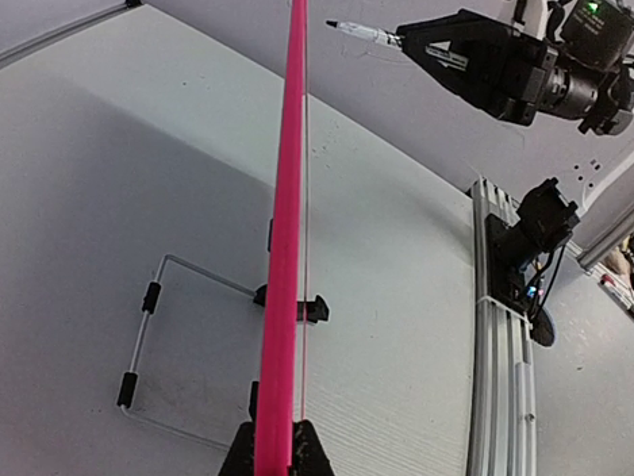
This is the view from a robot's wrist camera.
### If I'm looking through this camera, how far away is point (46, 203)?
39.4 centimeters

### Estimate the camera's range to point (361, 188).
65.8 centimeters

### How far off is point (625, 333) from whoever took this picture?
78.7 centimeters

